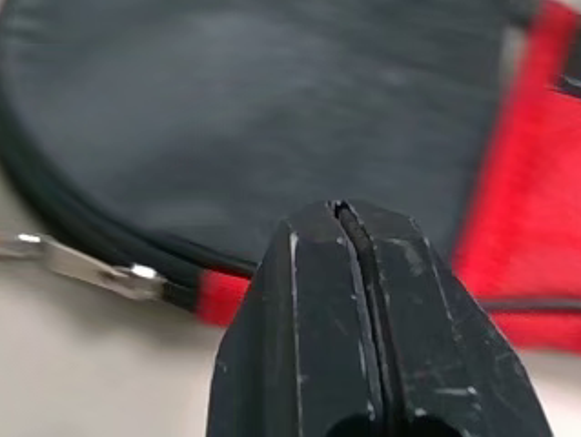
Q: How much is the distance from the point at [370, 212] to the point at [423, 190]?
[A] 9.7 centimetres
[B] 6.8 centimetres
[C] 13.8 centimetres
A: [A]
Q: With the point at [370, 212] as zero, what's the depth of the point at [354, 173]?
[A] 62.6 centimetres
[B] 33.6 centimetres
[C] 18.0 centimetres
[D] 9.7 centimetres
A: [D]
Q: Estimate the camera's range to the point at [372, 8].
[A] 10.8 centimetres
[B] 22.0 centimetres
A: [B]
Q: Less than 47 centimetres between the lens and the point at [350, 75]?
[A] No
[B] Yes
A: [B]
Q: depth of the point at [75, 177] relative to the point at [372, 386], how much more
[A] 9.8 centimetres
[B] 6.8 centimetres
A: [A]
Q: How far away from the viewer does the point at [423, 190] sit?
[A] 12.2 centimetres
[B] 18.0 centimetres
A: [B]
Q: Any idea how far the point at [354, 173] is from the point at [372, 8]?
[A] 12.5 centimetres
[B] 6.6 centimetres
A: [B]
Q: how far apart the point at [75, 177] and the point at [350, 75]
[A] 8.4 centimetres
[B] 5.0 centimetres
A: [A]
